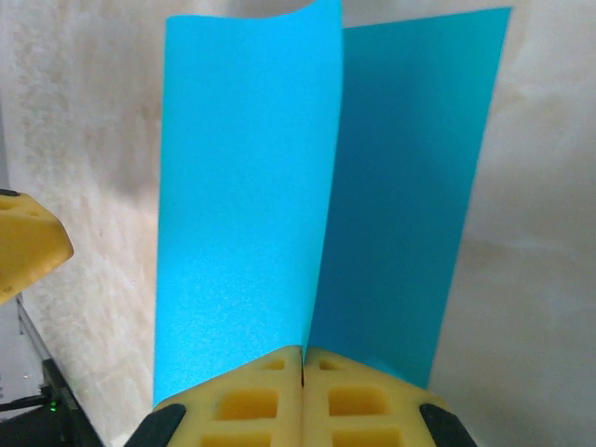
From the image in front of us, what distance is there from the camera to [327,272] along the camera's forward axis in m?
0.11

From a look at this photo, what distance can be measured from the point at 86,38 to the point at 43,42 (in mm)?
113

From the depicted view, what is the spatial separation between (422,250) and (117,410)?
0.29m

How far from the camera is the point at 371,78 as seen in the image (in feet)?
0.30

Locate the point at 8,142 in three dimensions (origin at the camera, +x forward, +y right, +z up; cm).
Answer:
(48.6, -38.9, 11.4)

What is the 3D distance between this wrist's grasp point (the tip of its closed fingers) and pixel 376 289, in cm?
2.8

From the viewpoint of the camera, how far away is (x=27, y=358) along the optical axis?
572 mm

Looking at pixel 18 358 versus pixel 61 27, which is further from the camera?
pixel 18 358

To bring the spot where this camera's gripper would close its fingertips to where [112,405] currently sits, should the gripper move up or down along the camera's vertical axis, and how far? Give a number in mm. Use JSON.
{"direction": "down", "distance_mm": 105}

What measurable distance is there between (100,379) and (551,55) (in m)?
0.36

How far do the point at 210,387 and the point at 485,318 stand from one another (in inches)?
2.34

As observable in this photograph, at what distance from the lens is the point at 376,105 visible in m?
0.09

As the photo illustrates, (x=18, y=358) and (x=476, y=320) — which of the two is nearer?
(x=476, y=320)

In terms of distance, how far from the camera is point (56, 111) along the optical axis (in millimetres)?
302

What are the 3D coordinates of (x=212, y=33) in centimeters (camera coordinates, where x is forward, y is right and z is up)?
(11.6, -2.7, 6.2)

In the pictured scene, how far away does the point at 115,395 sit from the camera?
27.7 centimetres

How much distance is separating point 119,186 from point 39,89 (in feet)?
0.67

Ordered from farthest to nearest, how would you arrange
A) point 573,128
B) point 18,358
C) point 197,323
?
point 18,358, point 197,323, point 573,128

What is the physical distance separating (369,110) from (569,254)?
54 millimetres

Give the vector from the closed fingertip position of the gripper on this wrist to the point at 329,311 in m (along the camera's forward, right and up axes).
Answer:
(0.015, 0.009, 0.010)

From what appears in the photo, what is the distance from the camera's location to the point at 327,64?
9.7 cm

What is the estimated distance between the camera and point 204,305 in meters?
0.14

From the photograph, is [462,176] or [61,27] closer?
[462,176]

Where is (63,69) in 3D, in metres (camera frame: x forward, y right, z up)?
(0.274, -0.177, 0.119)

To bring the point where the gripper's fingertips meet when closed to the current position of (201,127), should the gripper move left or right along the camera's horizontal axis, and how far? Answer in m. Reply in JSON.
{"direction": "left", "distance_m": 0.033}

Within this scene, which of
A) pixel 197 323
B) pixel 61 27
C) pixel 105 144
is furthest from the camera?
pixel 61 27

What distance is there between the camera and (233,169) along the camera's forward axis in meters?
0.12
